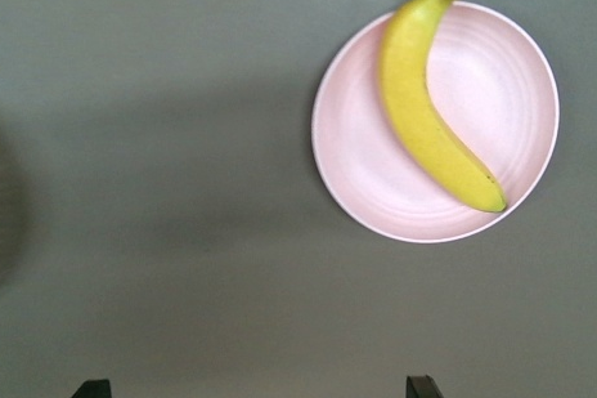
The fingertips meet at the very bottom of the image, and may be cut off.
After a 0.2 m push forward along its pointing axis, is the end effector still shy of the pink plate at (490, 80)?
Yep

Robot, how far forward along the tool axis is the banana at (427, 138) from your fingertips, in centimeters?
Around 25.5 cm

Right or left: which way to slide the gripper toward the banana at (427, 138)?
Right

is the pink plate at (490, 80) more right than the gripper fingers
Yep

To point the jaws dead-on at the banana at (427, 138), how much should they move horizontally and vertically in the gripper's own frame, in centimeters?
Right 12.4 cm, up 8.5 cm

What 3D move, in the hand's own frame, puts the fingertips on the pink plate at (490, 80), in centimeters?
Right 17.5 cm, up 13.2 cm, forward 25.6 cm

